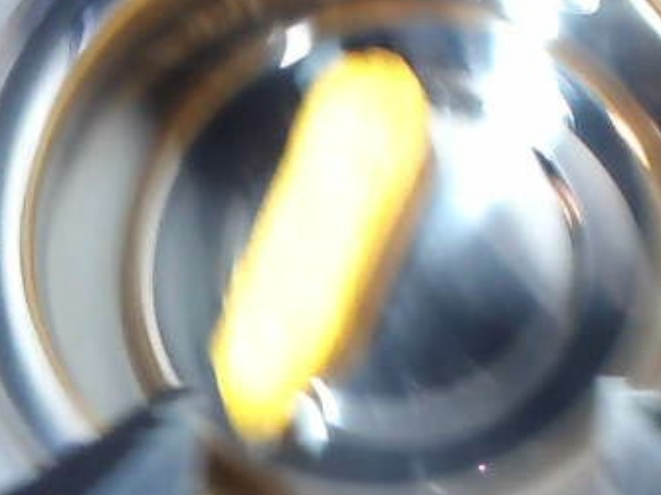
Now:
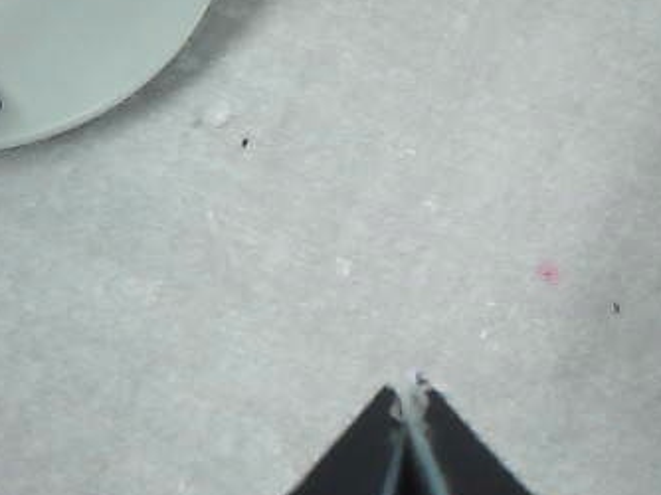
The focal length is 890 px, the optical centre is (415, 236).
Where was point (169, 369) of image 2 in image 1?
out of view
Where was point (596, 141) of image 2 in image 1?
out of view
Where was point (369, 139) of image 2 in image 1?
out of view
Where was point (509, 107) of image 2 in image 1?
out of view
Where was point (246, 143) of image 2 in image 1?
out of view
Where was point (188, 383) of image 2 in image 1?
out of view
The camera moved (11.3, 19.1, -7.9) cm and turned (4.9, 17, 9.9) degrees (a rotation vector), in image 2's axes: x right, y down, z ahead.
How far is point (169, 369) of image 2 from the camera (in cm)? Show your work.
In image 1: out of view, so can't triangulate
Depth: about 39.2 cm
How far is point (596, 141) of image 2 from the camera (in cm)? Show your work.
In image 1: out of view, so can't triangulate
Depth: about 45.8 cm
